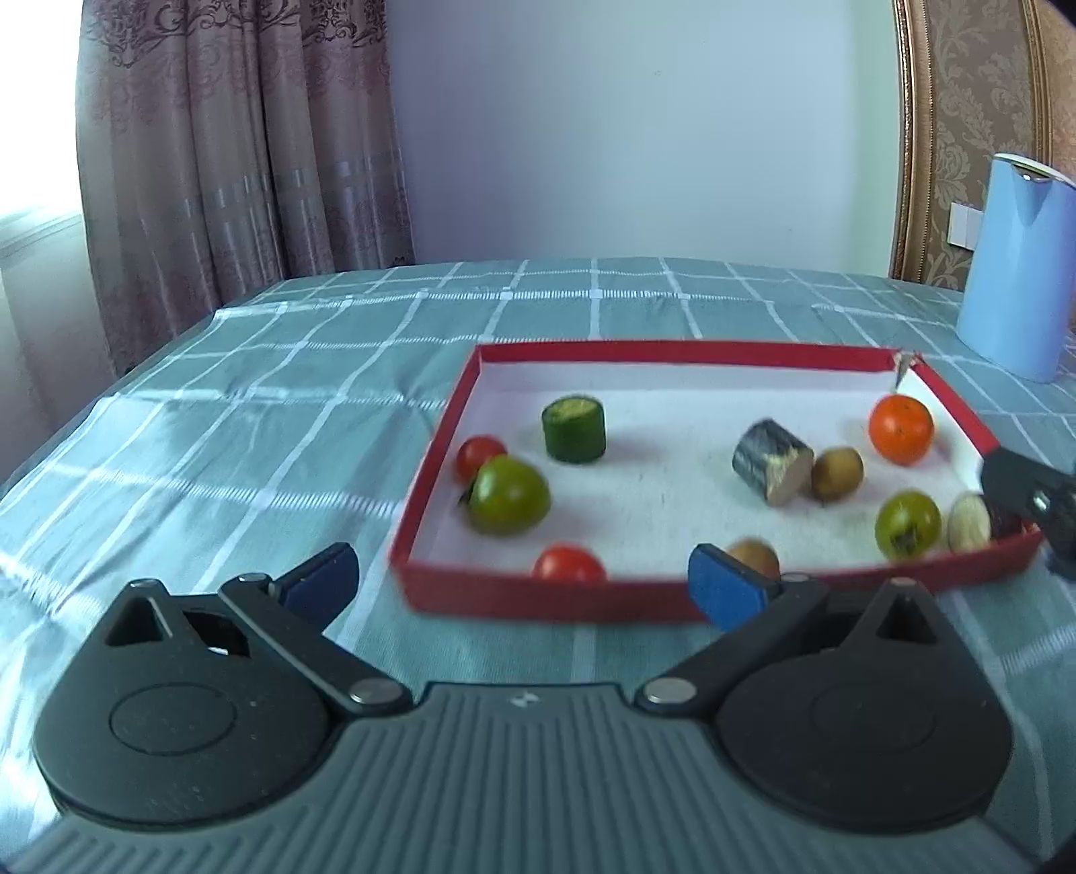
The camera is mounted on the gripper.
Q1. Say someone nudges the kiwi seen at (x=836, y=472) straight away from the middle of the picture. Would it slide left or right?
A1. right

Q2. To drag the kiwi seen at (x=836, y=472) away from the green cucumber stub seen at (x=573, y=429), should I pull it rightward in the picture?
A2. yes

